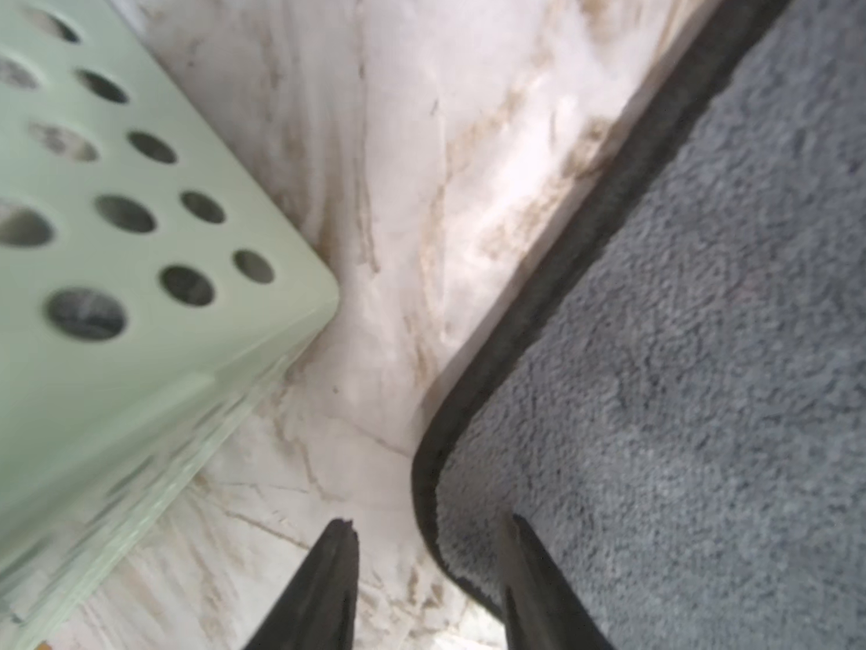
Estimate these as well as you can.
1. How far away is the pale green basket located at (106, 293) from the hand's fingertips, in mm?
roughly 81 millimeters
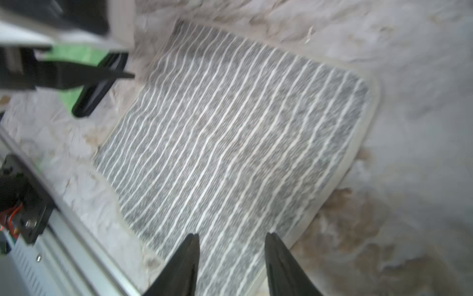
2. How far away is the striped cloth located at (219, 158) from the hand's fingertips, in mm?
roughly 91 millimeters
